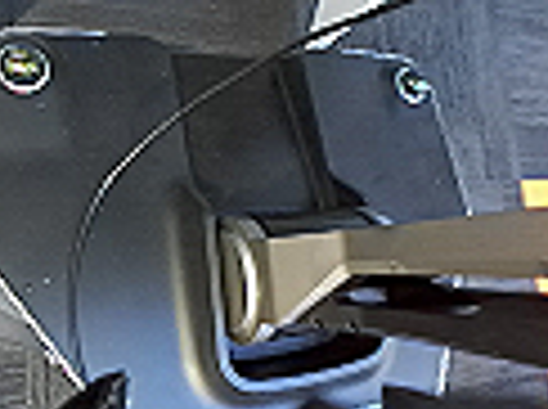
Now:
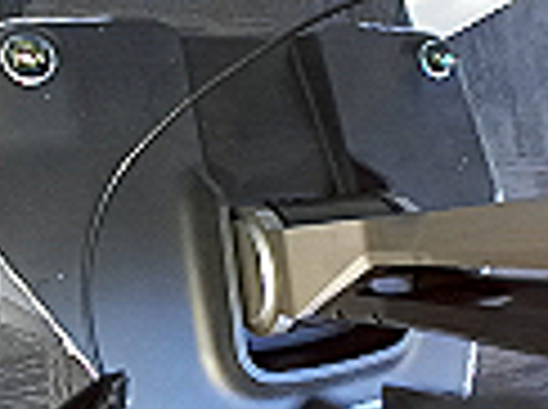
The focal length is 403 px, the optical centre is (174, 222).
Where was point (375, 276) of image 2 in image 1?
[353, 285]
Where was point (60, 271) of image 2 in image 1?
[47, 276]
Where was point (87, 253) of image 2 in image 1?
[74, 259]
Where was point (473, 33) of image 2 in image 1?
[445, 62]
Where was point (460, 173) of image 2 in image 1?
[432, 192]
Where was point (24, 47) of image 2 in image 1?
[19, 56]
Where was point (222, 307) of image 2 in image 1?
[205, 316]
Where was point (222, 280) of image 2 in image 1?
[206, 289]
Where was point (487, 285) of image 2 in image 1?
[458, 297]
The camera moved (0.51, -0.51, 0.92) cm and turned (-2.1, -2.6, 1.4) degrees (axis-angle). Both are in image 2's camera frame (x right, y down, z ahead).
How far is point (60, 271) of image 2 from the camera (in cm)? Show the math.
Match in image 1: (47, 276)
Lens distortion: small
With the camera's turn undone = (47, 276) rotated by (2.1, 2.6, -1.4) degrees = (68, 263)
Shift in x = 68 - 60 = 8 px, too small to triangulate
Depth by eye ≈ 38.3 cm
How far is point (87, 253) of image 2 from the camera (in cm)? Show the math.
Match in image 1: (74, 259)
Lens distortion: small
With the camera's turn undone = (74, 259) rotated by (2.1, 2.6, -1.4) degrees = (94, 246)
Shift in x = 94 - 87 = 7 px, too small to triangulate
Depth by eye ≈ 39.2 cm
